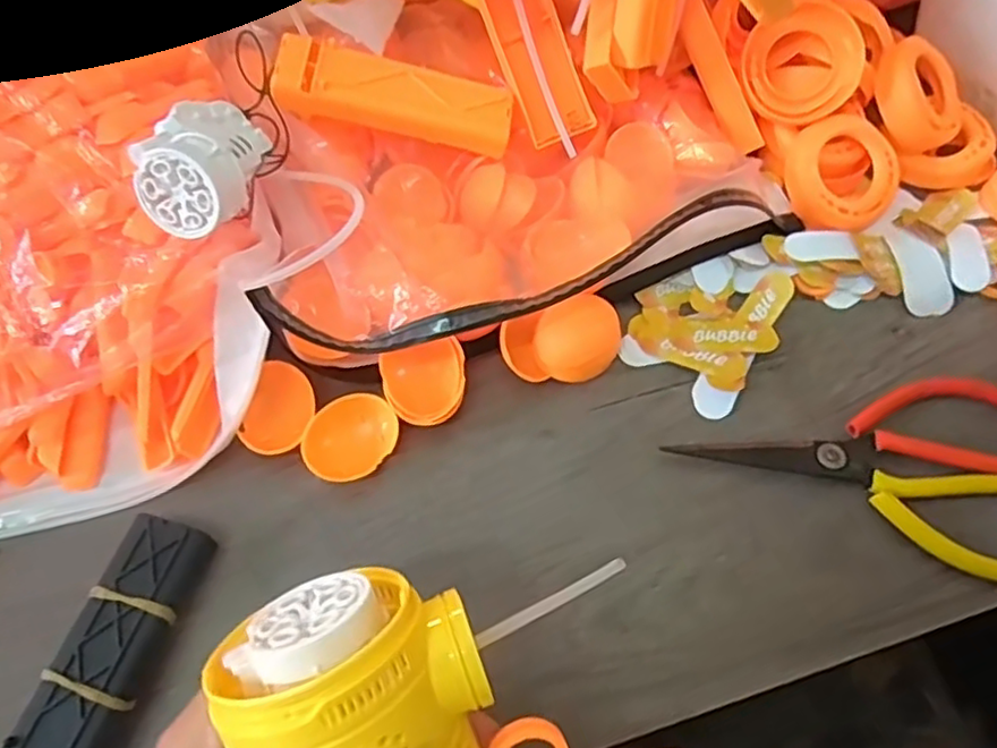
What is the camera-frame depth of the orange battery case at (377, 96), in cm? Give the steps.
Edge pixels: (273, 69), (510, 122)
Real span parallel to the image plane: about 11.5 cm
Span in pixels = sqrt((510 - 273)^2 + (122 - 69)^2) = 243 px
Focal length: about 720 px
Distance = focal length * real span / span in pixels = 720 * 11.5 / 243 = 34.1 cm
